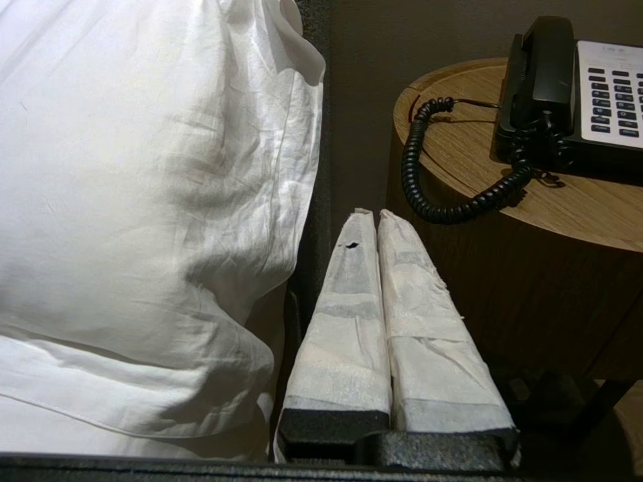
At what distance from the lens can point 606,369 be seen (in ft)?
1.30

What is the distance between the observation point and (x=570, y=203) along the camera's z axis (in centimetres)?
36.2

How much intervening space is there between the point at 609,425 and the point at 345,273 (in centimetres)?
95.5

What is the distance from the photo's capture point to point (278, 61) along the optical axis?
0.40 m

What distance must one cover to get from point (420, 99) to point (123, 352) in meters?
0.40

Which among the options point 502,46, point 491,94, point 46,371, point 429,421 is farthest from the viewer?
point 502,46

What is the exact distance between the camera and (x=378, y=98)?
74.6 cm

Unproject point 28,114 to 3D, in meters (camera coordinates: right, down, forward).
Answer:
(-0.201, -0.087, 0.306)

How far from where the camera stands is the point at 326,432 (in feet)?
0.23

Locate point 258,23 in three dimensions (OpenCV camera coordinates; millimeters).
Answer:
(-55, -194, 392)

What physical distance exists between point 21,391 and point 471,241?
1.118 feet

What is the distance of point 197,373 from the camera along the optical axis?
0.27 meters

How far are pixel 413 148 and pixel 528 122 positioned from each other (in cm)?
10.4

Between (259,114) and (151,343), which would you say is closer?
(151,343)

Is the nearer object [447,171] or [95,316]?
[95,316]

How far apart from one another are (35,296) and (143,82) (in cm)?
17.6

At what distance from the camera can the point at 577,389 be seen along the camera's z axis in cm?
84.7

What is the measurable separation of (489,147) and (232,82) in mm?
253

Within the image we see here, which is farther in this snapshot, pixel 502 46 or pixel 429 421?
pixel 502 46

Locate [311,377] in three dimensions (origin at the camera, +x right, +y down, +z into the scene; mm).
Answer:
(-2, 25, 79)

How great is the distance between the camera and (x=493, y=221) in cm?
35.4

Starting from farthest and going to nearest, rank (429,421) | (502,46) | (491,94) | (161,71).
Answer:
(502,46), (491,94), (161,71), (429,421)

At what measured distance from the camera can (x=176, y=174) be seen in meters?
0.30
